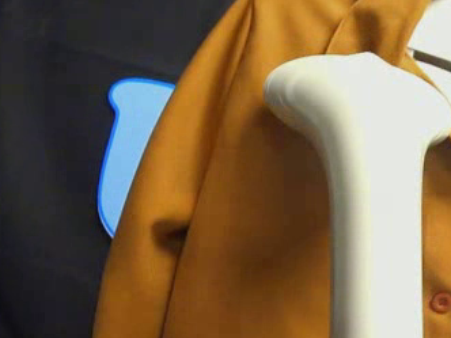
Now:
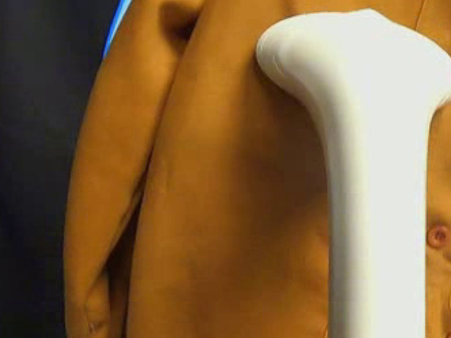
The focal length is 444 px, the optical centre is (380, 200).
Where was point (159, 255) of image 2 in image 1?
out of view
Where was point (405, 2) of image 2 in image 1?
hidden
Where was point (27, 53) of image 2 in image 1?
[23, 172]
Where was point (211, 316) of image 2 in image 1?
out of view
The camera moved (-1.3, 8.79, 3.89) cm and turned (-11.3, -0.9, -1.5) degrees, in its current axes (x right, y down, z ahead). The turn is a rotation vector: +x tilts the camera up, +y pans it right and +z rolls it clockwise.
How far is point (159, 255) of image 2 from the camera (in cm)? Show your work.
Same point in image 1: out of view, so can't triangulate
Depth ≈ 24.2 cm
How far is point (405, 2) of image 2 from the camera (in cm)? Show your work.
Same point in image 1: hidden, so can't triangulate
Depth ≈ 24.1 cm
